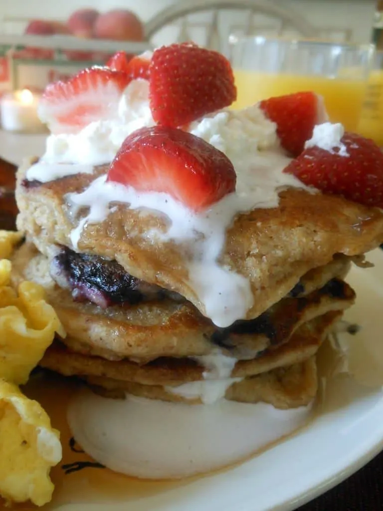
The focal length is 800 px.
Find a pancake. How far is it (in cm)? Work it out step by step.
Location: (178, 317)
Edge pixels: (15, 281), (346, 307)
Size in the image = √((346 − 15)² + (307 − 281)²) = 332 px
Actual size ≈ 9.4 cm
Distance = focal length × actual size ÷ size in the image = 800 × 9.4 ÷ 332 = 22.7 cm
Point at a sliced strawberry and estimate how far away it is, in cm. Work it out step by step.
Location: (173, 166)
Edge pixels: (117, 153), (235, 182)
Size in the image = √((235 − 117)² + (182 − 153)²) = 122 px
Actual size ≈ 3.3 cm
Distance = focal length × actual size ÷ size in the image = 800 × 3.3 ÷ 122 = 21.6 cm
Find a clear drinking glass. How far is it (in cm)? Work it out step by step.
Location: (303, 72)
Edge pixels: (231, 61), (366, 83)
Size in the image = √((366 − 231)² + (83 − 61)²) = 137 px
Actual size ≈ 7.9 cm
Distance = focal length × actual size ÷ size in the image = 800 × 7.9 ÷ 137 = 46.1 cm
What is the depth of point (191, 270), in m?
0.213
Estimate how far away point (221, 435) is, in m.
0.222
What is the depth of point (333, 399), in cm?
23.4
